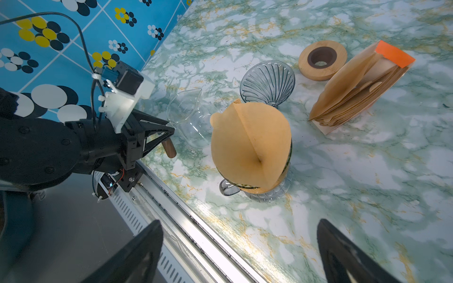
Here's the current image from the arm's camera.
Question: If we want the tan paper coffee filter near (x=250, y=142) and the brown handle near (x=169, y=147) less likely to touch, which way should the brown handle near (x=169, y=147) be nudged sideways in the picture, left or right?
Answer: Left.

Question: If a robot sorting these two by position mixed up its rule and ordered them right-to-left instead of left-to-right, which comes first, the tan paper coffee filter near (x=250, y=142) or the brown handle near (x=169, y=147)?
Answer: The tan paper coffee filter.

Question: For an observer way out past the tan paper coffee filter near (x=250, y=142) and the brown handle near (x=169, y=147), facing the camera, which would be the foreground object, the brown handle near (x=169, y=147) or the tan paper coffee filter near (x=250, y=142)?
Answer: The brown handle.

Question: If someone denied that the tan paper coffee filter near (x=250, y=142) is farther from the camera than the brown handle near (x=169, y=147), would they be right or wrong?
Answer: Right.

